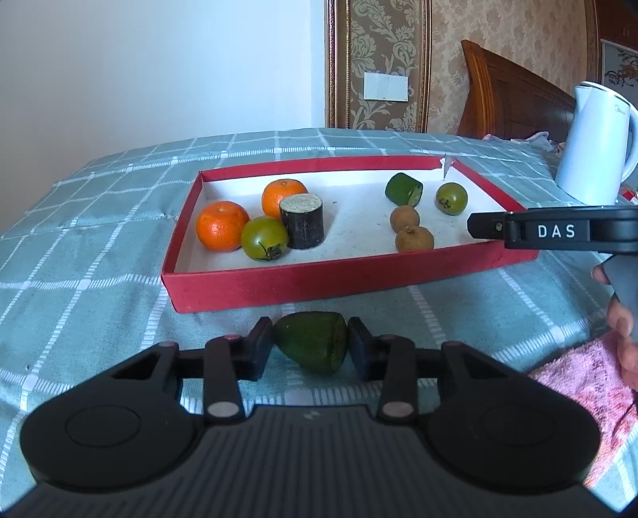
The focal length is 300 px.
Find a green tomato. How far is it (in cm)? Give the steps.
Position in the image: (264, 236)
Edges: (241, 236), (287, 239)
Apparent size = √((287 - 241)² + (239 - 236)²) = 46 px
Actual size ≈ 3.4 cm
Distance from the camera = focal length · actual size / apparent size = 300 · 3.4 / 46 = 22.2 cm
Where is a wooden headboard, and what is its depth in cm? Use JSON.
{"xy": [510, 103], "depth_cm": 99.2}
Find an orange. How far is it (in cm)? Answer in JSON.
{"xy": [222, 220], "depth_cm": 22.0}
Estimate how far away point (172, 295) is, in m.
0.169
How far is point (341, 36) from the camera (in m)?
0.682
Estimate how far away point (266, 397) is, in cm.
13.4
